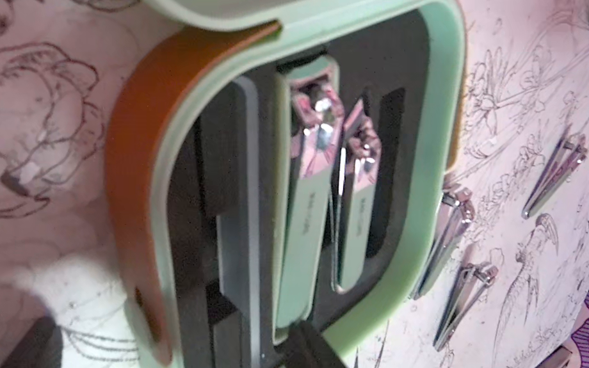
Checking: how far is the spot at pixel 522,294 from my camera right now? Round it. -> 16 inches.
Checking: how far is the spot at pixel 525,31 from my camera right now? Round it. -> 9 inches.
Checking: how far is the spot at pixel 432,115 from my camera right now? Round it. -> 6 inches.
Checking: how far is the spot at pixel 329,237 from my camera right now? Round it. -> 5 inches.
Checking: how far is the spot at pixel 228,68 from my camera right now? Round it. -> 3 inches.
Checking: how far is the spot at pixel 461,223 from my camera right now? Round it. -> 9 inches.
